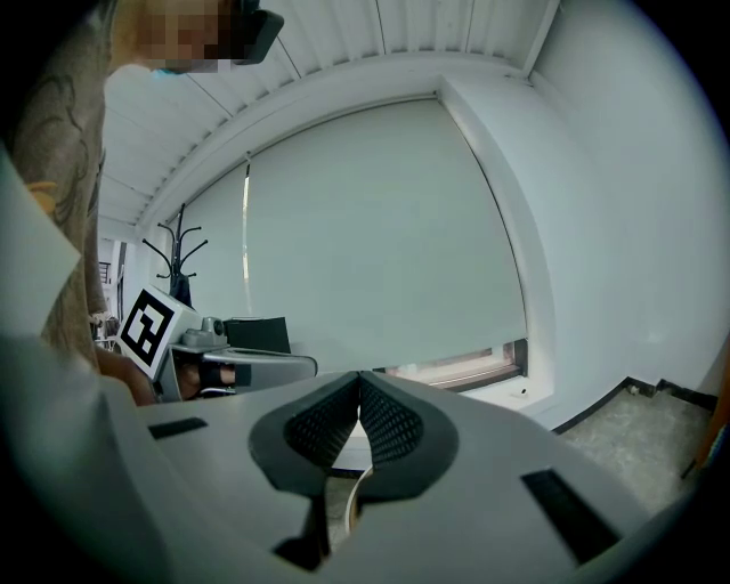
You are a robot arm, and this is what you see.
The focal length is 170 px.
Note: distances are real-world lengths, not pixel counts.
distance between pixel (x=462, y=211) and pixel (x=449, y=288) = 43.7 cm
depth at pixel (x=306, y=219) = 101.0 cm
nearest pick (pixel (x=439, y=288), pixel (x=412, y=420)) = Pixel (x=412, y=420)
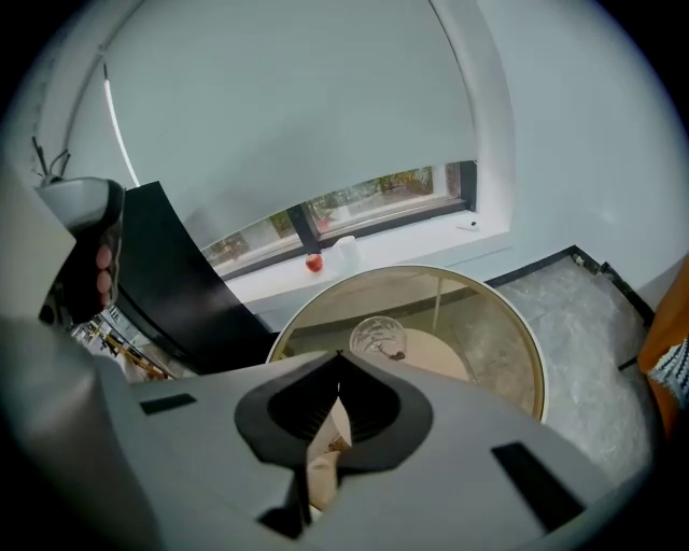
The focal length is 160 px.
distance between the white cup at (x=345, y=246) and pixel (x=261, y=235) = 66.2 cm
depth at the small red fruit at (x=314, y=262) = 69.9 cm
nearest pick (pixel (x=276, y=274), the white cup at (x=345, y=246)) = The white cup at (x=345, y=246)
